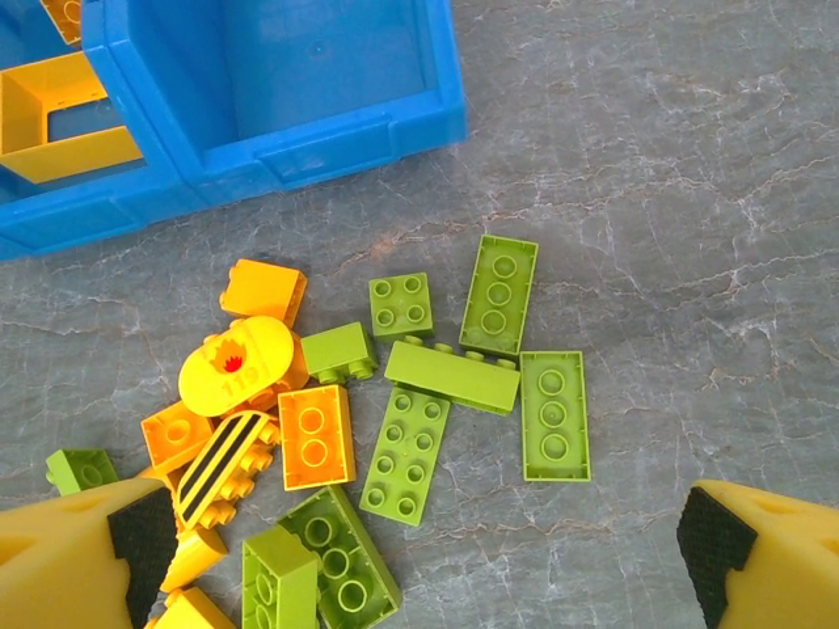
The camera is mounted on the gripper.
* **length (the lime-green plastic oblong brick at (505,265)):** 6.4 cm
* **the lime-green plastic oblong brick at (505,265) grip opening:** 3.1 cm
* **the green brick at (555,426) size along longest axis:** 6.4 cm
